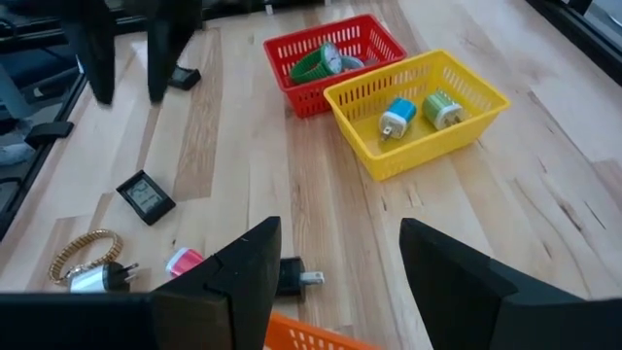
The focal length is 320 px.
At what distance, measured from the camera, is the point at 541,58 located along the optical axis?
16.44 inches

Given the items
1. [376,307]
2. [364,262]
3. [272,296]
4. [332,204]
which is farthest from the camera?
[332,204]

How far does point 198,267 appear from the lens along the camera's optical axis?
6.9 centimetres

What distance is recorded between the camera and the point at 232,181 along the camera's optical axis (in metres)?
0.35

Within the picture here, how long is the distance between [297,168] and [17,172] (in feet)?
1.18

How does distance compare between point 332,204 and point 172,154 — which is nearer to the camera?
point 332,204

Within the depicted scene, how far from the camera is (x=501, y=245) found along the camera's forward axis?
277 millimetres

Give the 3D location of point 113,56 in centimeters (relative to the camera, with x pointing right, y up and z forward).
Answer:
(-15.6, 9.4, 24.6)

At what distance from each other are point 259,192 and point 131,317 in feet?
1.01

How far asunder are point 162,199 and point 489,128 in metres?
0.37

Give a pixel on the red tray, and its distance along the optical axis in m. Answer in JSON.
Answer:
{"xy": [334, 53], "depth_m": 0.408}

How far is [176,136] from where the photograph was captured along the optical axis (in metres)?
0.41

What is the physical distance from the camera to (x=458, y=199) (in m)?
0.31

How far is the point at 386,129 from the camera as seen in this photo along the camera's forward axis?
34.9 centimetres

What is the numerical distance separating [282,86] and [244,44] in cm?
21.6

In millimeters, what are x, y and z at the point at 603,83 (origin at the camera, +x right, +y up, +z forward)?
(354, 113, 379)

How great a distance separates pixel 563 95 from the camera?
0.37 meters

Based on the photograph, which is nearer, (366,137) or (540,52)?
(366,137)

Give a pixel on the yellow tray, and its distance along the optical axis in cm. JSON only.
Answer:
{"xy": [418, 107], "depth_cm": 38.1}
